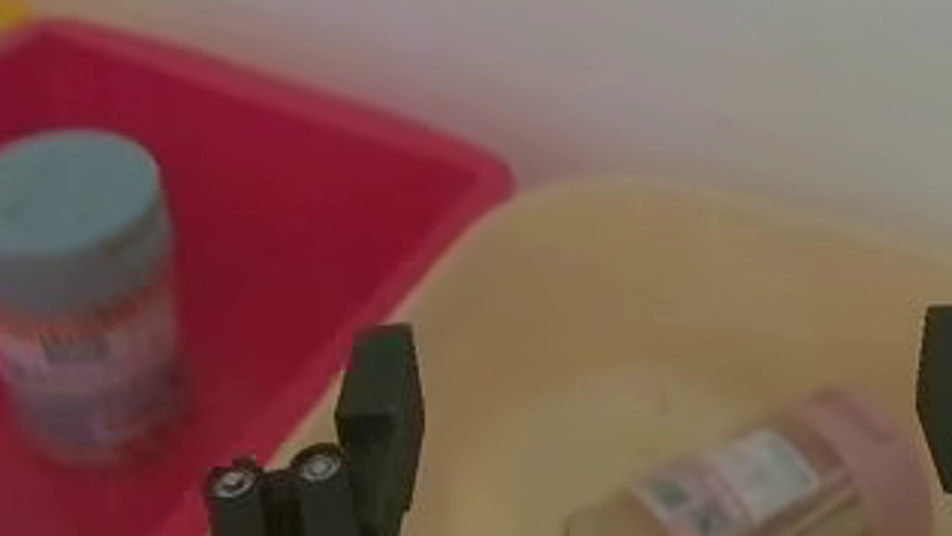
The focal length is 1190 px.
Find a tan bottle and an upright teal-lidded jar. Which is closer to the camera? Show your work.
Tan bottle: at (751, 486), depth ≈ 24.4 cm
Upright teal-lidded jar: at (70, 299), depth ≈ 28.2 cm
Compare the depths: 24.4 < 28.2
Closer: tan bottle
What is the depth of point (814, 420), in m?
0.259
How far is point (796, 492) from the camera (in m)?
0.244
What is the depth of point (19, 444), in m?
0.322
